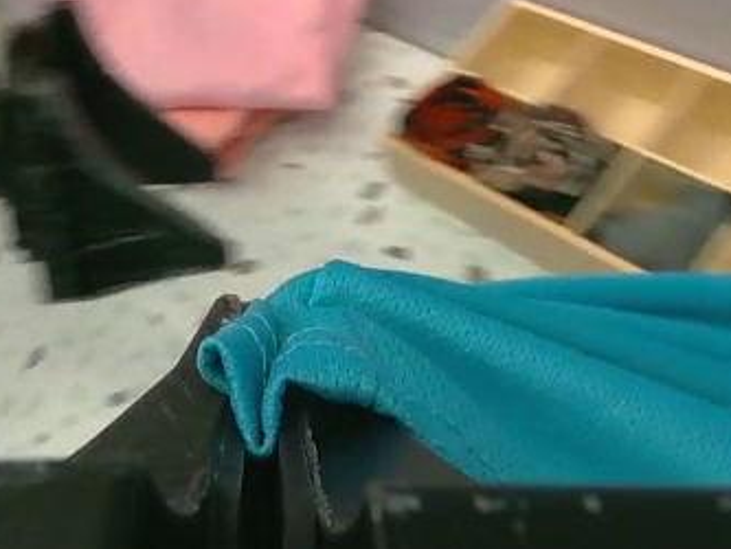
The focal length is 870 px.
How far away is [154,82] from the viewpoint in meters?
0.68

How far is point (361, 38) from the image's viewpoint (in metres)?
0.75

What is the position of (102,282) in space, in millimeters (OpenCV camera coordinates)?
(-117, 3, 375)

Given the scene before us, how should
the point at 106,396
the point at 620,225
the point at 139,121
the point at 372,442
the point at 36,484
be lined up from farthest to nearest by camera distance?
1. the point at 106,396
2. the point at 620,225
3. the point at 139,121
4. the point at 372,442
5. the point at 36,484

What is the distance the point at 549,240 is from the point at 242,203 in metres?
0.25

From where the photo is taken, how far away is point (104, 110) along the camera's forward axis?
43.5cm

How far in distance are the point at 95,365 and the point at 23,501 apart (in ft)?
2.10

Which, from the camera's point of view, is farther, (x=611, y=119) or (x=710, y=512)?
(x=611, y=119)

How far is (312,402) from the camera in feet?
0.31

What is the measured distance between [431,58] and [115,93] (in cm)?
35.0

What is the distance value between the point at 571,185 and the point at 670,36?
0.13 m

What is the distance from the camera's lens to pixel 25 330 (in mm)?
675

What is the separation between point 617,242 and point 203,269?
0.27m

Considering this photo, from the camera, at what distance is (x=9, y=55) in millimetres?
353

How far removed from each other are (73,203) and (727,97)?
0.43 m

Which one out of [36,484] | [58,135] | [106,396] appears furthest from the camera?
[106,396]

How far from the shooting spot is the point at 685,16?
56.1cm

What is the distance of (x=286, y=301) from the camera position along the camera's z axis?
138 millimetres

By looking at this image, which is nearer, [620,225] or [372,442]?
[372,442]

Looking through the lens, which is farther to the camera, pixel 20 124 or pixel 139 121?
pixel 139 121

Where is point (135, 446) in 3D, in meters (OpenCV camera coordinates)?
(-0.022, 0.016, 0.080)

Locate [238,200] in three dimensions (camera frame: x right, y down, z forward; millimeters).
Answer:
(-103, -60, 690)

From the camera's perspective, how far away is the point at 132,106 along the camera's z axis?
43.8 centimetres
